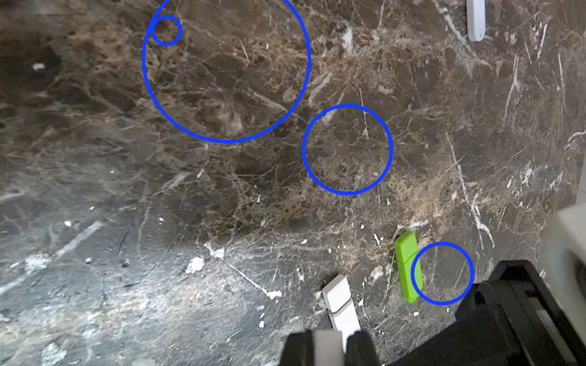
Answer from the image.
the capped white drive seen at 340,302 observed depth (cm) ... 25
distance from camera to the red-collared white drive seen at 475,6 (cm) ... 27
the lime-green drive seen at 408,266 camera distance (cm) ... 29
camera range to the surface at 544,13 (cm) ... 36
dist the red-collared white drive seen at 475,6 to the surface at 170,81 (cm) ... 25
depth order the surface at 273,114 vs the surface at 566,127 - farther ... surface at 566,127
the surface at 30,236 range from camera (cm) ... 15
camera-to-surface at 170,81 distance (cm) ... 16
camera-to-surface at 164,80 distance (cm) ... 16
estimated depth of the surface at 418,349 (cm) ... 14
